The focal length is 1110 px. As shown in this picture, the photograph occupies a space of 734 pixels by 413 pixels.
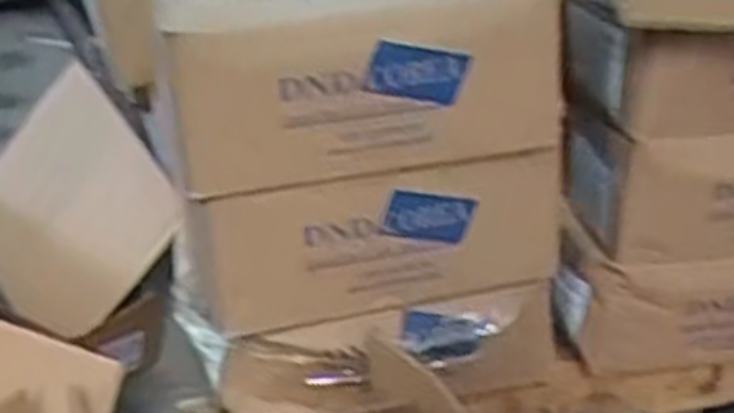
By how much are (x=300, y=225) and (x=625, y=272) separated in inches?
12.92

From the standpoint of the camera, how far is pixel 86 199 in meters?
1.286

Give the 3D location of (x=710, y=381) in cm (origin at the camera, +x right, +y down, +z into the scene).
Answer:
(35.7, 18.2, 116.3)

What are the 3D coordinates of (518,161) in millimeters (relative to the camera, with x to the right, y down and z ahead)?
(125, -37, 919)

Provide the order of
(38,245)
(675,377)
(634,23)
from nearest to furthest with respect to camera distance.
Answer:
1. (634,23)
2. (675,377)
3. (38,245)

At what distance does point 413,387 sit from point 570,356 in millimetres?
272

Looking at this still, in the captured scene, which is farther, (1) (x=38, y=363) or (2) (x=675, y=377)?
(2) (x=675, y=377)

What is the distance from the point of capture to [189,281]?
1038 mm

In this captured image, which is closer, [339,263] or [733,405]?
[339,263]

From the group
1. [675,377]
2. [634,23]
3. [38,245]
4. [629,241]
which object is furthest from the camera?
[38,245]

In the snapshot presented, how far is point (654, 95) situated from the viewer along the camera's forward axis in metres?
0.950

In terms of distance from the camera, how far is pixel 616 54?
3.115ft

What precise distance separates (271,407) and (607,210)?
0.354 meters

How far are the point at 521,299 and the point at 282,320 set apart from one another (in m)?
0.223

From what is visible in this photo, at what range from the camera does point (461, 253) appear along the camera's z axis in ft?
3.120

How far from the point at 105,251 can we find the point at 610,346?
1.938ft

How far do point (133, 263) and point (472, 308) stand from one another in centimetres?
49.2

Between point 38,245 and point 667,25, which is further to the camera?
point 38,245

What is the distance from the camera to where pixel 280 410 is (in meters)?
0.994

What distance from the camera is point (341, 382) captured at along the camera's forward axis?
979mm

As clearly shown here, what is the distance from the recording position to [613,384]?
1143mm

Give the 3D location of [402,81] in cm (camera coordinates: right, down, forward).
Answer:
(2.6, -9.4, 84.0)

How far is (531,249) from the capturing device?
986 mm
